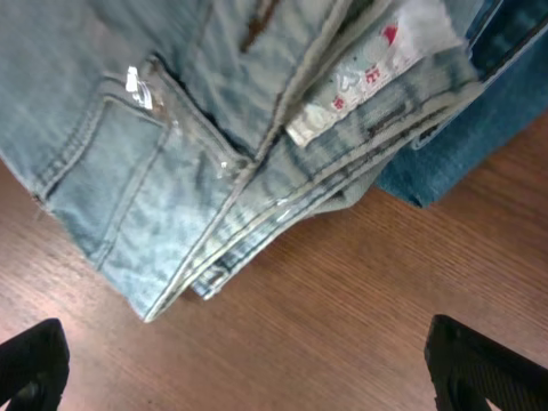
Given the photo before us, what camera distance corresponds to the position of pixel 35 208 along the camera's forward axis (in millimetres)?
226

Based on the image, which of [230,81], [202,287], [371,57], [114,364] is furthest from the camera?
[114,364]

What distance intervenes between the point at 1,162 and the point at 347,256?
8.84 inches

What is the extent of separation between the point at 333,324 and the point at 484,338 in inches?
4.60

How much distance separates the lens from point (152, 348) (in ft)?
0.703

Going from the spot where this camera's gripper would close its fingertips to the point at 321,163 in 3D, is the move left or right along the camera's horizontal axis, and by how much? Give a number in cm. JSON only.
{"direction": "right", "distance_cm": 2.1}

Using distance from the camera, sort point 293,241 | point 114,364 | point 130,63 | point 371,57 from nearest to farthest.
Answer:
point 371,57, point 130,63, point 293,241, point 114,364

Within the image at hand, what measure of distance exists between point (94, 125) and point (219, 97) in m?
0.083

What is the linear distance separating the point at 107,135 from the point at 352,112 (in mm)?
112

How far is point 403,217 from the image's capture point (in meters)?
0.181

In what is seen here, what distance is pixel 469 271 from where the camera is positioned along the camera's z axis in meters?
0.177

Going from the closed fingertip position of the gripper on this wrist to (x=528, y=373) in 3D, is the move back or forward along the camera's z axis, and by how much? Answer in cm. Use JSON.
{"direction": "back", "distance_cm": 2.9}

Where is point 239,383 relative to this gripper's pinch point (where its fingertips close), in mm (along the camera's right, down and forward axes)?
(-12, 65, 109)

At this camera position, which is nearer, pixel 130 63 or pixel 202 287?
pixel 130 63

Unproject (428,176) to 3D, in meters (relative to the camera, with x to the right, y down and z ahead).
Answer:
(0.062, -0.012, 0.154)

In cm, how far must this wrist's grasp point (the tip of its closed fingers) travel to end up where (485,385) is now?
5.3

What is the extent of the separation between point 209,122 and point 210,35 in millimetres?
26

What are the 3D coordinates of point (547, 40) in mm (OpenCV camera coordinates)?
(102, -62, 145)

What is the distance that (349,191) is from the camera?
0.420ft

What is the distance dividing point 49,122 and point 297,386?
188mm

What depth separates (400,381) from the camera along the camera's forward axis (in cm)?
18.6

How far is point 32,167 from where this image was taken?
0.190 metres

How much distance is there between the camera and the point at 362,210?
7.27 inches

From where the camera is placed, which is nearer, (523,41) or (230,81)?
(230,81)

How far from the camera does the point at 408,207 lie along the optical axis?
18.1cm

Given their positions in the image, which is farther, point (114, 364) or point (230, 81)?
point (114, 364)

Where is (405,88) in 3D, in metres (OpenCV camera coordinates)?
(0.030, -0.026, 0.086)
